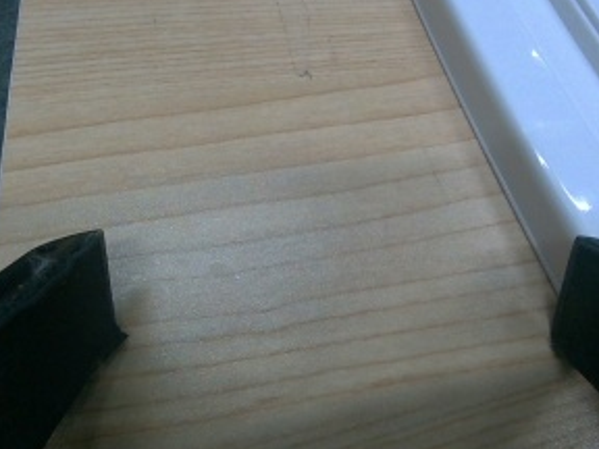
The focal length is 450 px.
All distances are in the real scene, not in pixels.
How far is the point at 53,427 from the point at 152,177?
0.065 metres

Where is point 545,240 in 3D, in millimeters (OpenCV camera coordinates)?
(58, 4, 107)

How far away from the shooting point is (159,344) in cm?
9.8

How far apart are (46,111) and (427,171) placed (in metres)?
0.104

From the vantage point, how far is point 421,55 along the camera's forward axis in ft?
0.445

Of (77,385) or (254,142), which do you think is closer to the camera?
(77,385)

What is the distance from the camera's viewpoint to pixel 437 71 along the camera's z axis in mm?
133

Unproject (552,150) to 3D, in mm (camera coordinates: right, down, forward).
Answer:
(62, -18, 112)

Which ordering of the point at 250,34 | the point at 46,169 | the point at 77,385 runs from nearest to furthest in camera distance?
1. the point at 77,385
2. the point at 46,169
3. the point at 250,34

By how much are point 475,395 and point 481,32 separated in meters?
0.096

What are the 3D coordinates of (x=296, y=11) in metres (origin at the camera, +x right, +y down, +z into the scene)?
(-0.001, -0.066, 0.142)

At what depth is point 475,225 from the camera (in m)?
0.112

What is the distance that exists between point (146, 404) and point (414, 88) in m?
0.107

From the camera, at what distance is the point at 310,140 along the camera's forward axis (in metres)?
0.122

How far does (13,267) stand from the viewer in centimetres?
7.1

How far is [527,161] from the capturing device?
0.112m

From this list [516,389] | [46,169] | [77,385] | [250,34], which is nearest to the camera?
[77,385]

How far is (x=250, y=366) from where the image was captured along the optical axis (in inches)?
3.78

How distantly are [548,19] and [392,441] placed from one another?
0.404 ft

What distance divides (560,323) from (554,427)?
22mm

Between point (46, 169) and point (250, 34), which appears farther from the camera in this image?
point (250, 34)

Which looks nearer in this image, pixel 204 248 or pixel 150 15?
pixel 204 248

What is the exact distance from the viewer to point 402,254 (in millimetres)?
108
